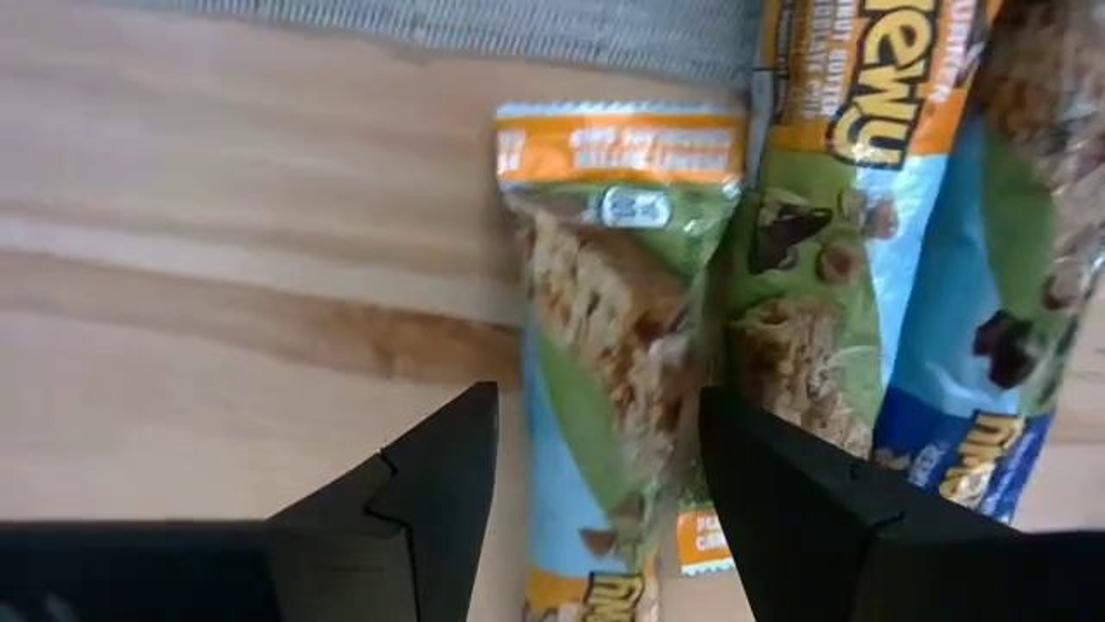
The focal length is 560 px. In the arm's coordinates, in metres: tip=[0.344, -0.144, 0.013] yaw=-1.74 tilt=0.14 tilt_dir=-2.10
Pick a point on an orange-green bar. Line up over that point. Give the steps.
Orange-green bar: pixel (606, 296)
Going straight down, the gripper lands at: (608, 413)
Offset right in the image ≈ -0.003 m
Offset up in the image ≈ 0.028 m
Image right, in the arm's axes = (cos(yaw), sin(yaw)) = (cos(-1.74), sin(-1.74)) = (-0.168, -0.986)
Image up, in the arm's axes = (-sin(yaw), cos(yaw)) = (0.986, -0.168)
Move = offset right × image right + offset up × image up = -0.003 × (-0.168, -0.986) + 0.028 × (0.986, -0.168) = (0.028, -0.002) m
New position = tip + move = (0.344, -0.144) + (0.028, -0.002) = (0.372, -0.146) m
Length of the move = √(0.028² + (-0.002)²) = 0.028 m
Lined up before moving (within 0.02 m)? 0.028 ≥ 0.02, so no
